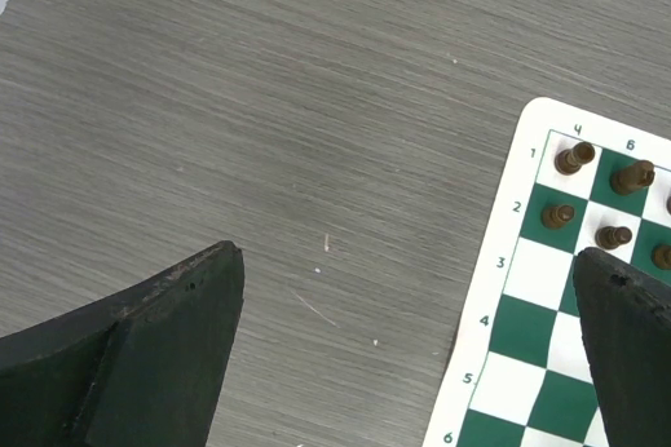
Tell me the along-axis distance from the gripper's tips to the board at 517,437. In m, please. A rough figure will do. 0.02 meters along the approach axis.
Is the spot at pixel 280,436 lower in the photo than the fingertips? Yes.
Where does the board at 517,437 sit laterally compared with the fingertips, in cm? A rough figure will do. Roughly 6 centimeters right.
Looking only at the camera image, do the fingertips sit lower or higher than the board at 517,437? The fingertips are higher in the camera image.
